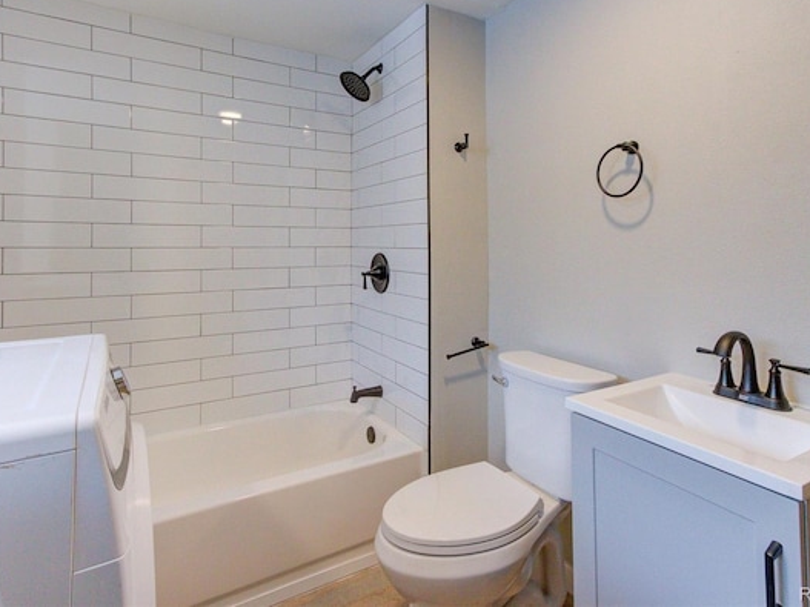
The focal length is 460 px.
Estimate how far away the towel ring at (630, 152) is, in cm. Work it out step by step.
Endpoints: (621, 141), (621, 198)
Real size ≈ 18.1 cm
Apparent size = 198 - 141 = 57 px
Distance = focal length × real size / apparent size = 460 × 18.1 / 57 = 146.1 cm
